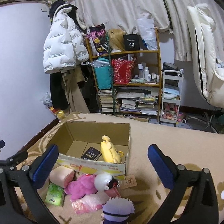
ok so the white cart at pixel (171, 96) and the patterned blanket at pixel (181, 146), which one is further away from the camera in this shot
The white cart is the farther one.
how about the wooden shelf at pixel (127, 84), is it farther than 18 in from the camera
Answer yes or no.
yes
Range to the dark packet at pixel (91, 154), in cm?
It's about 34.2 cm away.
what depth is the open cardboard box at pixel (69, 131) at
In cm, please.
Maybe 39.6 cm.
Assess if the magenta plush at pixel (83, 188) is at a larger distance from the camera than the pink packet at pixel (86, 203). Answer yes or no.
yes
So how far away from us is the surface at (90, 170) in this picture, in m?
Estimated at 0.264 m.
